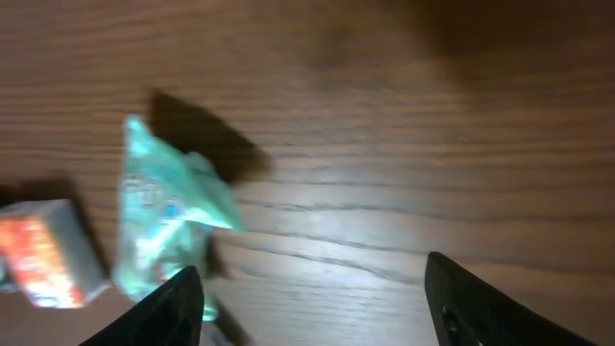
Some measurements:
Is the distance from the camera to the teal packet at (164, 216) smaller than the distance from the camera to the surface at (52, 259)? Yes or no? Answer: Yes.
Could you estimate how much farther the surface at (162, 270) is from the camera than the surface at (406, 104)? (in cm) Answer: From the camera, the surface at (162, 270) is more distant than the surface at (406, 104) by 2.6 centimetres.
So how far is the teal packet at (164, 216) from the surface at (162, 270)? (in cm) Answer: distance from the teal packet at (164, 216) to the surface at (162, 270) is roughly 4.6 centimetres
